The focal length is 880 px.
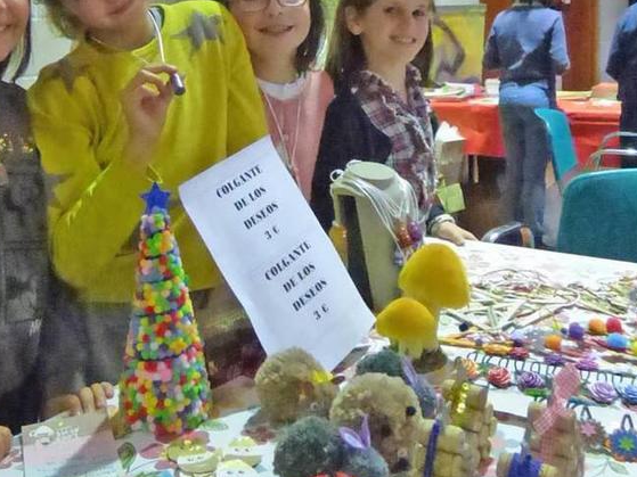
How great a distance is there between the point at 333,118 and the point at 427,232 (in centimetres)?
33

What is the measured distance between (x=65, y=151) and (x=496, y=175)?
2.80m

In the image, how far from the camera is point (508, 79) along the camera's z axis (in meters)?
3.58

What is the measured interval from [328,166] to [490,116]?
248 centimetres

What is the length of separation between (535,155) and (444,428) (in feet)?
9.26

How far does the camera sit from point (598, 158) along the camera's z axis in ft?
11.1

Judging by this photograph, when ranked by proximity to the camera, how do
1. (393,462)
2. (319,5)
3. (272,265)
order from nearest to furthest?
(393,462) → (272,265) → (319,5)

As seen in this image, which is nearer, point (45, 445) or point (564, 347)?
point (45, 445)

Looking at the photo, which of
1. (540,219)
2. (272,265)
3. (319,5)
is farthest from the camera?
(540,219)

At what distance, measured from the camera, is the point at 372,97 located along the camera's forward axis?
4.06ft

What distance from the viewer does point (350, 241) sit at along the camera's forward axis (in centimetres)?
108

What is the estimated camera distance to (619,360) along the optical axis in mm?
1012

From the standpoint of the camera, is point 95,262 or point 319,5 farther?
point 319,5

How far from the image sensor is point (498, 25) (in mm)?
3587

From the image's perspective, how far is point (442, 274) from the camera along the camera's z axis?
3.11ft

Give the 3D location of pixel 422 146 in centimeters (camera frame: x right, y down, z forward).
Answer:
(15, -14, 131)

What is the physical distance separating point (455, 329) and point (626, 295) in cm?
28

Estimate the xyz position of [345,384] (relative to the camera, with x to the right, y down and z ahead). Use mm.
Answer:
(24, 131, 795)

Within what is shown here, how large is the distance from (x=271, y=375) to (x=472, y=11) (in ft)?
8.21

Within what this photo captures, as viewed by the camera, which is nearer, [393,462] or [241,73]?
[393,462]

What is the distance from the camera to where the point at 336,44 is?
1.24 metres

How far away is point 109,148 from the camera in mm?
855

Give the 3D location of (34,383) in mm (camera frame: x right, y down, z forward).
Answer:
(-276, 141, 839)
